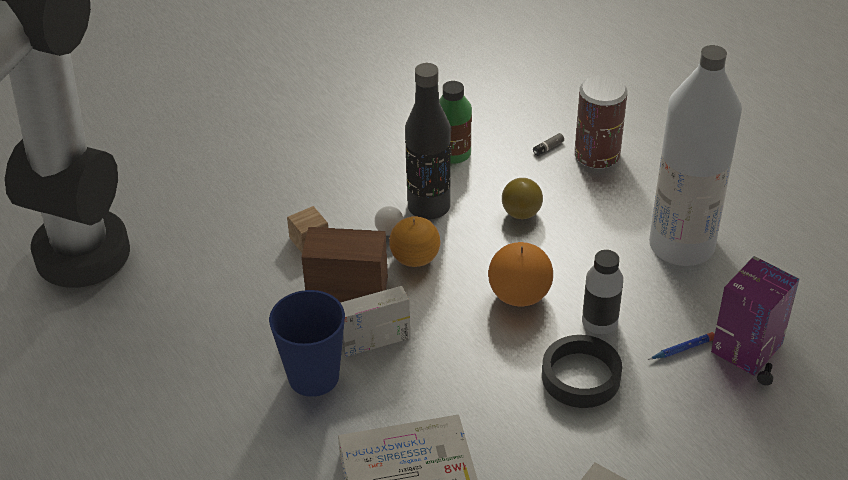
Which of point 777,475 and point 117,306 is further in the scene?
point 117,306

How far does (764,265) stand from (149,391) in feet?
2.472

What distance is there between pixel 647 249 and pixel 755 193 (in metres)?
0.197

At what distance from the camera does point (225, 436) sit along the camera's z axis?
1.541m

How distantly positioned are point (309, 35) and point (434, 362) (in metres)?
0.725

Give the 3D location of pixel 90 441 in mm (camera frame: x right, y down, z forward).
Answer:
(-390, 236, 1539)

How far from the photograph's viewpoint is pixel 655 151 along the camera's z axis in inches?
74.82

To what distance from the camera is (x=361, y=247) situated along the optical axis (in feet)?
5.403

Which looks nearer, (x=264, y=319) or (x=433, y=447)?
(x=433, y=447)

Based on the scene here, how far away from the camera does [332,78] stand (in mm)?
2039

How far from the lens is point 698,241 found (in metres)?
1.702

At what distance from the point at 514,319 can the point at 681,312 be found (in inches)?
8.38

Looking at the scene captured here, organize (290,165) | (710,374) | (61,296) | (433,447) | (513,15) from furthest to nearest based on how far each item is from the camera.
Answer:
(513,15) > (290,165) > (61,296) > (710,374) > (433,447)

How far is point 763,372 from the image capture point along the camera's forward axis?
1.575 m

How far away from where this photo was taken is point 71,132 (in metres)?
1.597

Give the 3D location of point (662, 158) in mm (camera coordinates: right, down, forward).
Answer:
(300, -103, 1655)

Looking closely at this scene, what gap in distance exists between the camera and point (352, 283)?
1660mm

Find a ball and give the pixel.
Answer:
(387,219)
